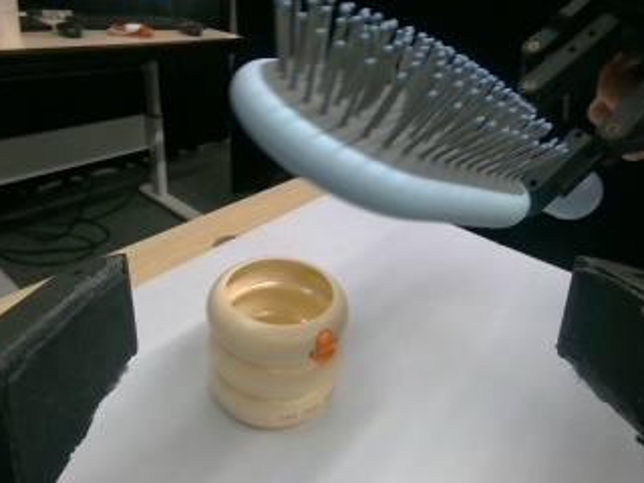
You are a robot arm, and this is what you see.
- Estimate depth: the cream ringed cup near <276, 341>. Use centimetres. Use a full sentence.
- From where the picture was taken, the cream ringed cup near <276, 341> is about 28 cm away.
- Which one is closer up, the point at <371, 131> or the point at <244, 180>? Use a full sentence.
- Weighing the point at <371, 131> against the point at <244, 180> for camera distance, the nearer is the point at <371, 131>.
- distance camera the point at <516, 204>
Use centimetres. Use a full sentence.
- The camera sees the point at <516, 204> at a depth of 15 cm.
